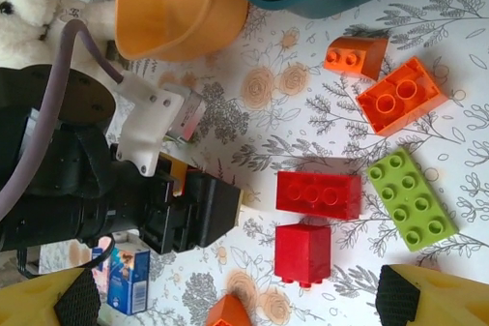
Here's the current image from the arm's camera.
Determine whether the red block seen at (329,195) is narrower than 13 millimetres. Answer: no
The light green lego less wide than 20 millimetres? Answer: no
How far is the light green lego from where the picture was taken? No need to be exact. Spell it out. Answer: two hundred forty-three millimetres
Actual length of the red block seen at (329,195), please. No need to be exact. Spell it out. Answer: sixty-seven millimetres
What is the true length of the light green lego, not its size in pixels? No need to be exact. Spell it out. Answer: sixty-two millimetres
